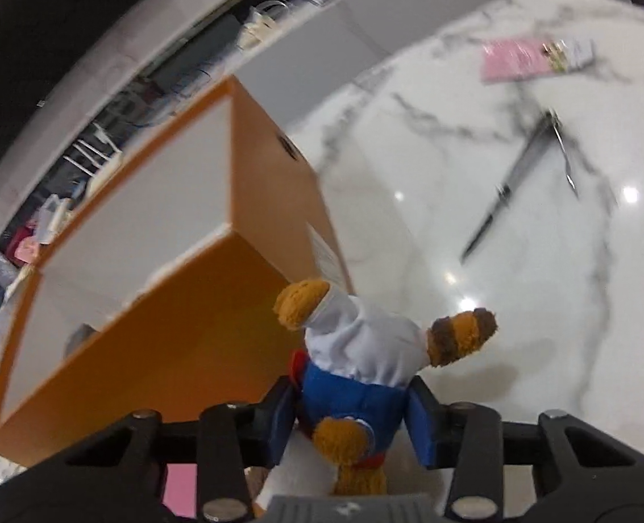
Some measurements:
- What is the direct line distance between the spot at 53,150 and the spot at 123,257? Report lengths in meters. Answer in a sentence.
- distance from the spot at 53,150 to the spot at 123,257 is roughly 1.473 m
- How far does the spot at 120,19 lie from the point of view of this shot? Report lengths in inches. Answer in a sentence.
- From the lens, the spot at 120,19 is about 45.7 in away.
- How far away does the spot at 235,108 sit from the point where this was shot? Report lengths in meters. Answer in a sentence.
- The distance between the lens and the spot at 235,108 is 0.253 m.
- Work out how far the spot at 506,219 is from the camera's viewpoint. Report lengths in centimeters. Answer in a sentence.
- Relative to the camera, the spot at 506,219 sits at a depth of 23.3 cm.
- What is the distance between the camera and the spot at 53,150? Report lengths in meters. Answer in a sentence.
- The estimated depth of the spot at 53,150 from the camera is 1.465 m.
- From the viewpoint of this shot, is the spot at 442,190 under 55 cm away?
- yes
